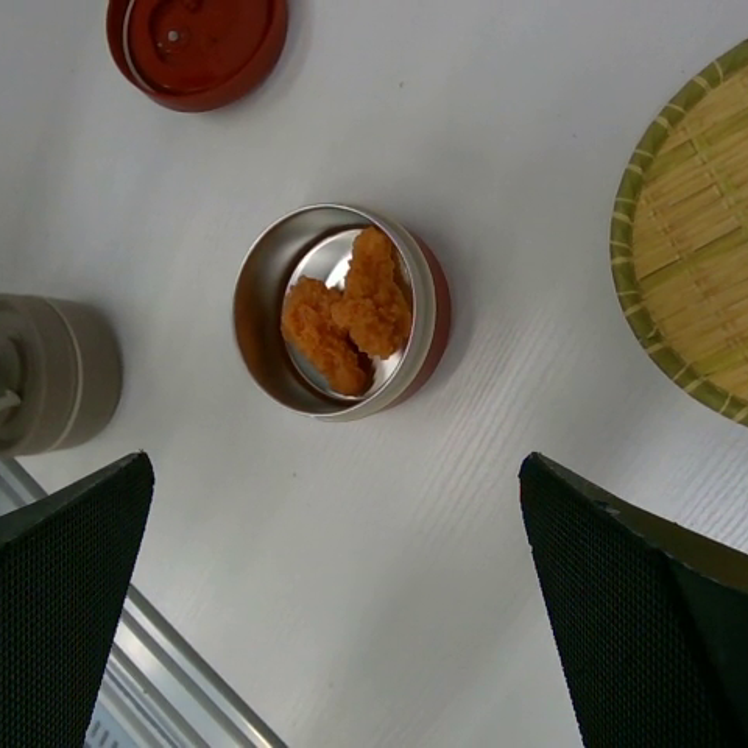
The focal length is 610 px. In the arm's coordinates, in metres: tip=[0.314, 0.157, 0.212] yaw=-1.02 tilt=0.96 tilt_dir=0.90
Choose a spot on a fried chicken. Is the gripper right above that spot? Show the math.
Fried chicken: at (310, 331)
Where the gripper would land: (497, 419)
Offset right in the picture ≈ -0.092 m
Offset up in the picture ≈ 0.047 m
Picture right, in the arm's axes = (cos(yaw), sin(yaw)) = (cos(-1.02), sin(-1.02)) = (0.523, -0.852)
Picture up, in the arm's axes = (-sin(yaw), cos(yaw)) = (0.852, 0.523)
Move = offset right * picture right + offset up * picture up = -0.092 * (0.523, -0.852) + 0.047 * (0.852, 0.523) = (-0.008, 0.103) m
Target = tip + move = (0.314, 0.157) + (-0.008, 0.103) = (0.306, 0.260) m
Distance to move = sqrt((-0.008)^2 + 0.103^2) = 0.103 m
Lined up (within 0.02 m)? 0.103 >= 0.02, so no
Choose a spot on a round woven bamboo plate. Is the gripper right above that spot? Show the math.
Round woven bamboo plate: at (730, 203)
Where the gripper would land: (497, 419)
Offset right in the picture ≈ 0.105 m
Offset up in the picture ≈ 0.101 m
Picture right, in the arm's axes = (cos(yaw), sin(yaw)) = (cos(-1.02), sin(-1.02)) = (0.523, -0.852)
Picture up, in the arm's axes = (-sin(yaw), cos(yaw)) = (0.852, 0.523)
Move = offset right * picture right + offset up * picture up = 0.105 * (0.523, -0.852) + 0.101 * (0.852, 0.523) = (0.141, -0.037) m
Target = tip + move = (0.314, 0.157) + (0.141, -0.037) = (0.455, 0.120) m
Distance to move = sqrt(0.141^2 + (-0.037)^2) = 0.146 m
Lined up (within 0.02 m)? 0.146 >= 0.02, so no
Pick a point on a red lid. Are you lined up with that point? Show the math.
Red lid: at (194, 55)
Where the gripper would land: (497, 419)
Offset right in the picture ≈ -0.187 m
Offset up in the picture ≈ 0.226 m
Picture right, in the arm's axes = (cos(yaw), sin(yaw)) = (cos(-1.02), sin(-1.02)) = (0.523, -0.852)
Picture up, in the arm's axes = (-sin(yaw), cos(yaw)) = (0.852, 0.523)
Move = offset right * picture right + offset up * picture up = -0.187 * (0.523, -0.852) + 0.226 * (0.852, 0.523) = (0.095, 0.278) m
Target = tip + move = (0.314, 0.157) + (0.095, 0.278) = (0.409, 0.435) m
Distance to move = sqrt(0.095^2 + 0.278^2) = 0.294 m
Lined up (within 0.02 m)? 0.294 >= 0.02, so no
